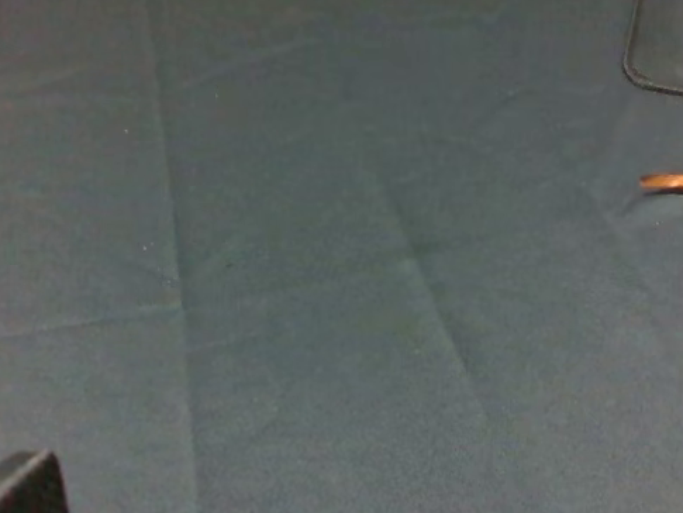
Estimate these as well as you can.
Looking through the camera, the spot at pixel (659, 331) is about 15.2 in away.
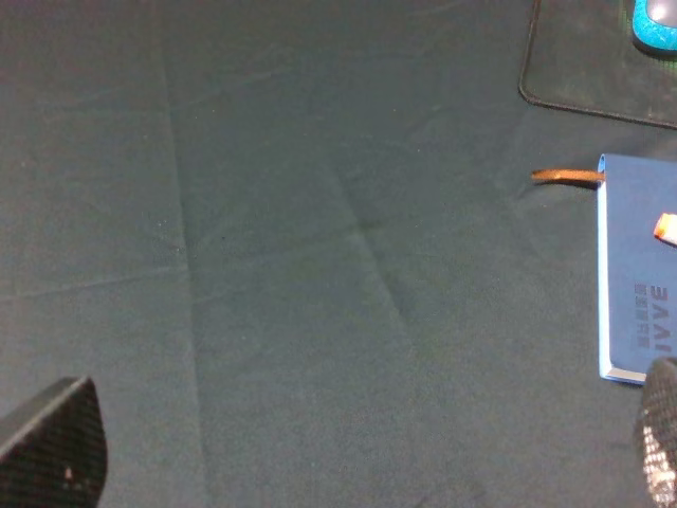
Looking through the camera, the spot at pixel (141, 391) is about 14.2 in away.
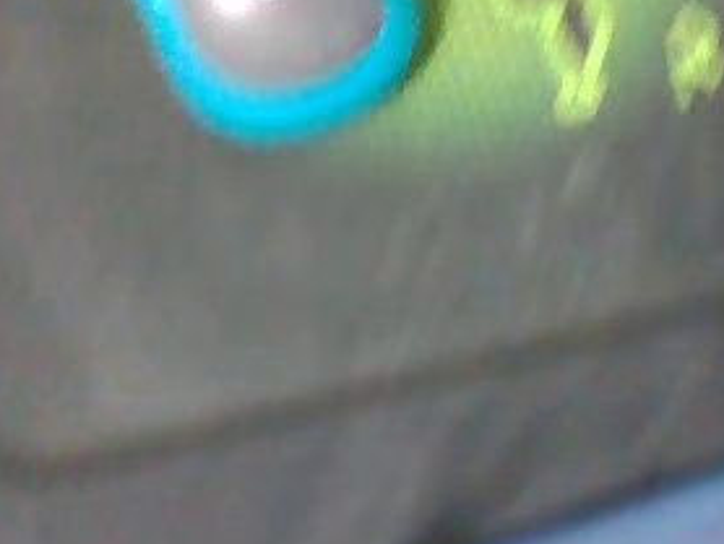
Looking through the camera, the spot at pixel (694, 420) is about 14.1 in away.
